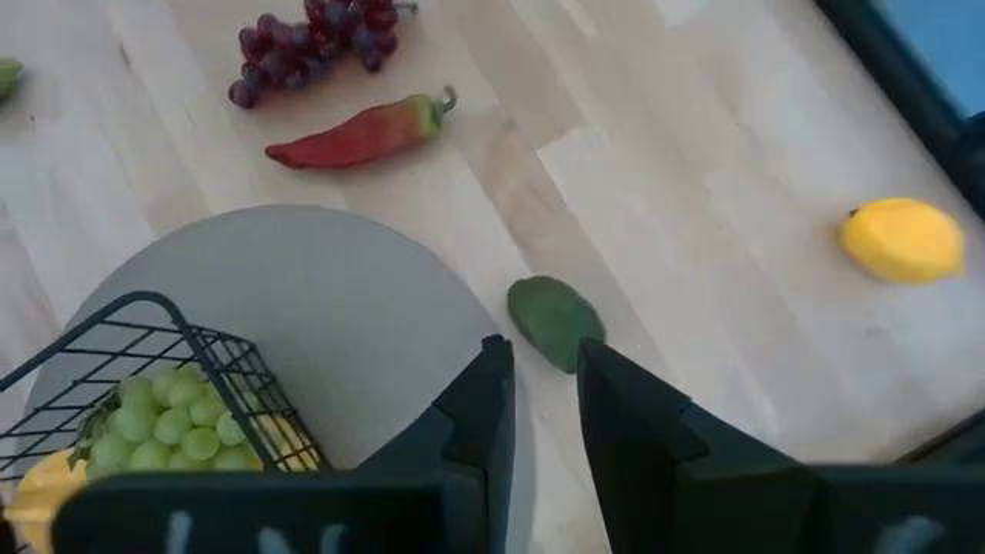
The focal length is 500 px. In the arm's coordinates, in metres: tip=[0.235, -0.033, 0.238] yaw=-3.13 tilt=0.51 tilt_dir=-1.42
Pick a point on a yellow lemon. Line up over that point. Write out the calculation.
Yellow lemon: pixel (901, 236)
Spot straight below the gripper: (532, 350)
Offset right in the image ≈ 0.236 m
Offset up in the image ≈ 0.071 m
Image right, in the arm's axes = (cos(yaw), sin(yaw)) = (cos(-3.13), sin(-3.13)) = (-1.000, -0.012)
Image up, in the arm's axes = (-sin(yaw), cos(yaw)) = (0.012, -1.000)
Move = offset right × image right + offset up × image up = 0.236 × (-1.000, -0.012) + 0.071 × (0.012, -1.000) = (-0.235, -0.074) m
Goal = tip + move = (0.235, -0.033) + (-0.235, -0.074) = (0.000, -0.107) m
Length of the move = √((-0.235)² + (-0.074)²) = 0.246 m
Lined up already (within 0.02 m)? 0.246 ≥ 0.02, so no
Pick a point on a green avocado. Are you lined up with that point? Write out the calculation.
Green avocado: pixel (556, 317)
Spot straight below the gripper: (532, 350)
Offset right in the image ≈ 0.015 m
Offset up in the image ≈ 0.020 m
Image right, in the arm's axes = (cos(yaw), sin(yaw)) = (cos(-3.13), sin(-3.13)) = (-1.000, -0.012)
Image up, in the arm's axes = (-sin(yaw), cos(yaw)) = (0.012, -1.000)
Move = offset right × image right + offset up × image up = 0.015 × (-1.000, -0.012) + 0.020 × (0.012, -1.000) = (-0.015, -0.020) m
Goal = tip + move = (0.235, -0.033) + (-0.015, -0.020) = (0.220, -0.053) m
Length of the move = √((-0.015)² + (-0.020)²) = 0.025 m
Lined up (within 0.02 m)? 0.025 ≥ 0.02, so no
